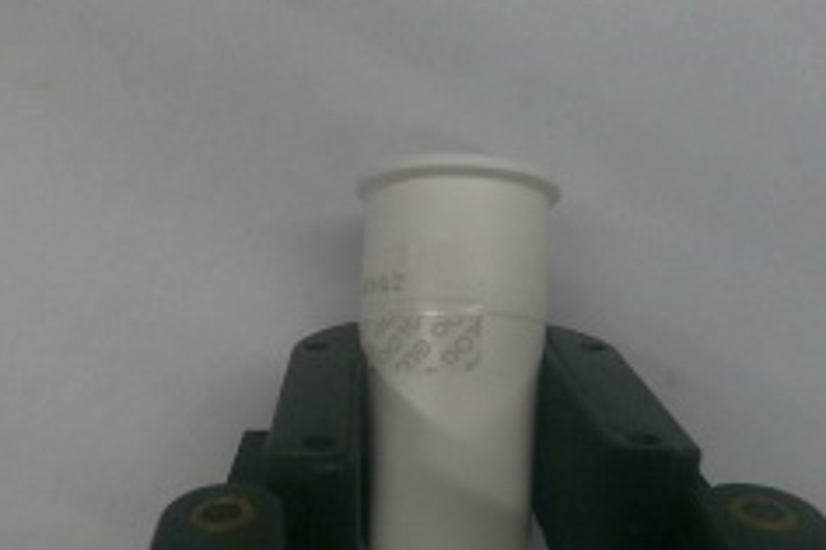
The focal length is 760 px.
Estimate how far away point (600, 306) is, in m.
0.115
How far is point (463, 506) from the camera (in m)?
0.075
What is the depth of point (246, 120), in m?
0.115
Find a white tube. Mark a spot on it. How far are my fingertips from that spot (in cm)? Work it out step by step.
Where the fingertips would meet: at (427, 384), depth ≈ 11.2 cm
White tube: at (453, 446), depth ≈ 7.4 cm
Ahead = object depth - fingertip depth = 7.4 - 11.2 = -3.8 cm
Right of the fingertips ≈ 0.0 cm
Down from the fingertips ≈ 0.4 cm
Straight-line distance = √(ahead² + right² + down²) = √((-3.8)² + 0.0² + 0.4²) = 3.8 cm
